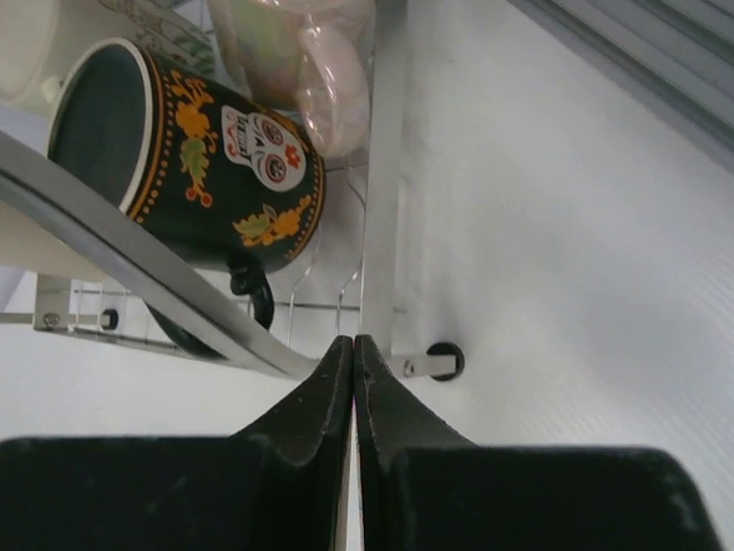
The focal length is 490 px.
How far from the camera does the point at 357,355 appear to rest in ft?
0.400

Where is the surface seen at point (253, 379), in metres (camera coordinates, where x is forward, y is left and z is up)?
(0.378, 0.088, -0.081)

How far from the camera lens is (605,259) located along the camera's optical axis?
0.804ft

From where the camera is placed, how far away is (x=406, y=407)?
0.090 metres

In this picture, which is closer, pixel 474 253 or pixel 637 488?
pixel 637 488

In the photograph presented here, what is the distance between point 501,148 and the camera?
0.922 ft

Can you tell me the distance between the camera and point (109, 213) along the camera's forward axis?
115mm

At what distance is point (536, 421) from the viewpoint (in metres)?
0.257

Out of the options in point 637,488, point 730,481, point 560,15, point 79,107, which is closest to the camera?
point 637,488

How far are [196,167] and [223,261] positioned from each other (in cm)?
6.1

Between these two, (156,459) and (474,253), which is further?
(474,253)

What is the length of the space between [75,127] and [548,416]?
28.1 centimetres

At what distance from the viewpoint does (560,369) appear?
25.2cm

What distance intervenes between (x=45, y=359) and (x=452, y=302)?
53.4 cm

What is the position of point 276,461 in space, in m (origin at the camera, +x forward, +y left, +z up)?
(0.034, 0.006, -0.013)

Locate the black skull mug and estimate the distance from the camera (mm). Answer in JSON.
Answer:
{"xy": [204, 162], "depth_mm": 220}

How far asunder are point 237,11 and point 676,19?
212 mm

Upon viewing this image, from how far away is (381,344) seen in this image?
9.49 inches
